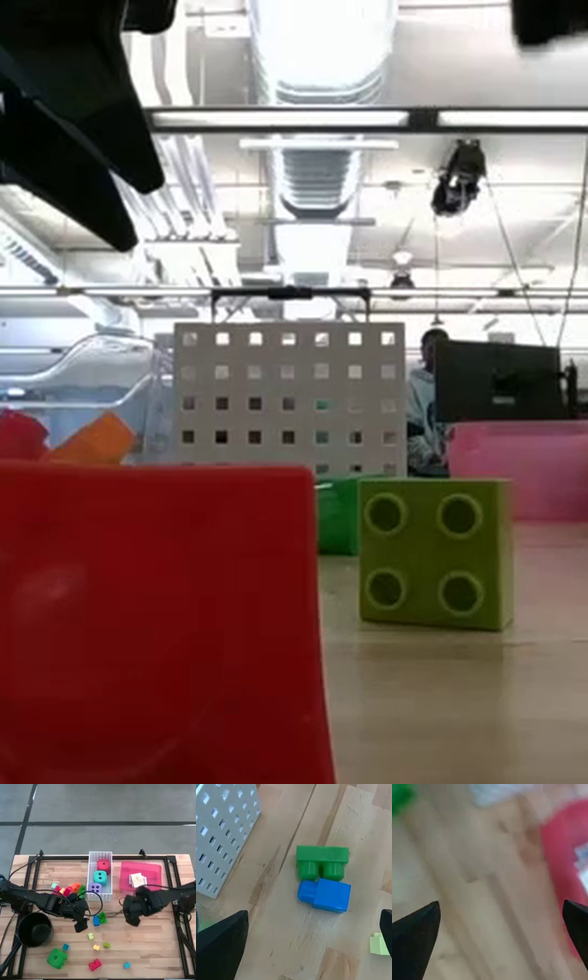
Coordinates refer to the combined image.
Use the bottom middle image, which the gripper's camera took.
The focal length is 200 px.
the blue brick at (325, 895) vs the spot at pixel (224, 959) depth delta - 15.0 cm
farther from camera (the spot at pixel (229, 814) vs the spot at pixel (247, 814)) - The spot at pixel (247, 814)
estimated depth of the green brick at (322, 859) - 23.9 cm
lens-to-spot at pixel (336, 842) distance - 27.9 cm
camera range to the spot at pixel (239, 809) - 22.6 cm
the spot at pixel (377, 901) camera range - 25.8 cm
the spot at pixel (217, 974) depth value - 7.5 cm
